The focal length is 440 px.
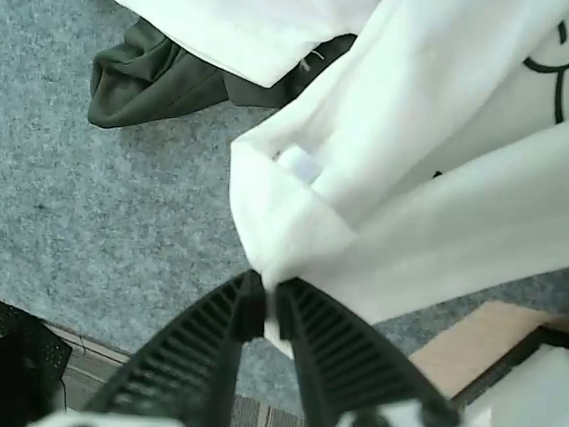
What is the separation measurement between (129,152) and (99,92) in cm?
3.6

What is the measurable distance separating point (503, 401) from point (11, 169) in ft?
1.016

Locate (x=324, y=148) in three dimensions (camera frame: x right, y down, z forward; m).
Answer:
(0.014, -0.023, 0.154)

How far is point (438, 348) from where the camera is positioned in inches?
7.94

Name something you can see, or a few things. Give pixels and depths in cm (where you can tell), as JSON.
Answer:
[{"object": "dark olive shirt", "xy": [149, 69], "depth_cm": 22.4}, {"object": "white shirt", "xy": [423, 147]}]

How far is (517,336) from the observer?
0.192 metres

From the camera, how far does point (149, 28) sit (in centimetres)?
22.3

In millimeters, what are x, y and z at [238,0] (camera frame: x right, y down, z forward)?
(-19, -90, 187)

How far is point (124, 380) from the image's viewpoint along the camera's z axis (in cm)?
8.8

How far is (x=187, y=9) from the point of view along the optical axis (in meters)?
0.184

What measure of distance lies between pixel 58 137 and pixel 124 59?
0.080 m

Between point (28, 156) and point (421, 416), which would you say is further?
point (28, 156)

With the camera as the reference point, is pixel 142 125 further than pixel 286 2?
Yes

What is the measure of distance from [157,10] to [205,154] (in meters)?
0.075

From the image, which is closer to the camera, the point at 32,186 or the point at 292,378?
the point at 292,378

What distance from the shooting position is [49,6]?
261mm

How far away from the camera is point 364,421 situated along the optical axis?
0.075 meters

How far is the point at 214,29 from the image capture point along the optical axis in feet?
0.637
